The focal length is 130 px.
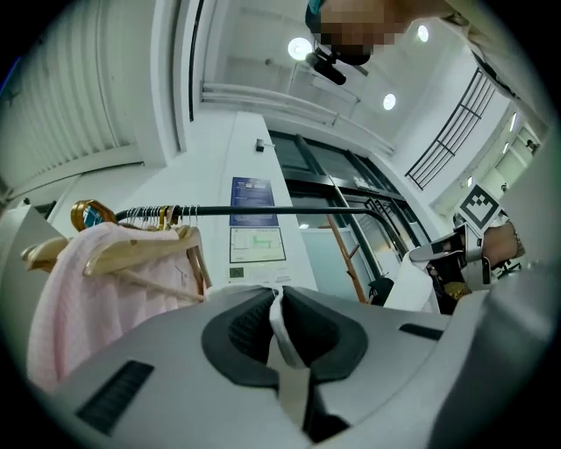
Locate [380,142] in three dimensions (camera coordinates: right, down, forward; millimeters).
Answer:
(3696, -2915, 3706)

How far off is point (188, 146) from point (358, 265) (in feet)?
7.228

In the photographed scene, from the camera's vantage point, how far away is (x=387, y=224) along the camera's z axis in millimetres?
481

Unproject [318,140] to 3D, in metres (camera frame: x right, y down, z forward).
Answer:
(1.069, -2.228, 3.212)

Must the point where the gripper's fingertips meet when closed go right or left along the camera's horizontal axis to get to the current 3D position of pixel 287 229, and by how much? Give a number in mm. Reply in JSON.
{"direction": "right", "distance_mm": 46}

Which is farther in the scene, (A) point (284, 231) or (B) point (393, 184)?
(B) point (393, 184)

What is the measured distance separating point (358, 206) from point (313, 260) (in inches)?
53.90

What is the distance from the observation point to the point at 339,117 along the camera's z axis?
2.903 m

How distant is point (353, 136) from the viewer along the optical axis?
11.315 ft

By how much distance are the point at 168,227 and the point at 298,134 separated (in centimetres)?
354.6

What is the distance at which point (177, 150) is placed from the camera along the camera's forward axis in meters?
1.033

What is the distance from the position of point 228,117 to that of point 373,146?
189.22 inches

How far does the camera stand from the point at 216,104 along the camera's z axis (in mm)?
2100

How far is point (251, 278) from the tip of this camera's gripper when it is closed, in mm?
559

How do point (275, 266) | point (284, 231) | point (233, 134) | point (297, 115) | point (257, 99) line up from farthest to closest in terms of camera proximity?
1. point (297, 115)
2. point (257, 99)
3. point (233, 134)
4. point (284, 231)
5. point (275, 266)

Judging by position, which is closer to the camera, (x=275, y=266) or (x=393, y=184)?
(x=275, y=266)

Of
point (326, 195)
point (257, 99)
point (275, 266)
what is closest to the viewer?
point (275, 266)

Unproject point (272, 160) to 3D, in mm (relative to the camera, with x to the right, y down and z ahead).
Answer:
(-74, -640, 1288)

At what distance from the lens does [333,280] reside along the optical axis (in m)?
1.100

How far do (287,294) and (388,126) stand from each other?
633.3cm

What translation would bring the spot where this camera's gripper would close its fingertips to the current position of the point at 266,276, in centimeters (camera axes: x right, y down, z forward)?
(-7.0, 21.7, 52.0)

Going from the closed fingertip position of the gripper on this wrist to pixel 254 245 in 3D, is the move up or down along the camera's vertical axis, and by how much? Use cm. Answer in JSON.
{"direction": "down", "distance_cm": 7.5}

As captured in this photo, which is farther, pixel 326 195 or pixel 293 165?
pixel 293 165

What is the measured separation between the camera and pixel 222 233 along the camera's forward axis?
69.6cm

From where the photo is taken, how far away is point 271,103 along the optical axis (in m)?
2.371

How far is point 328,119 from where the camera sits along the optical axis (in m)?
2.954

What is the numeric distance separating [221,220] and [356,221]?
1512 mm
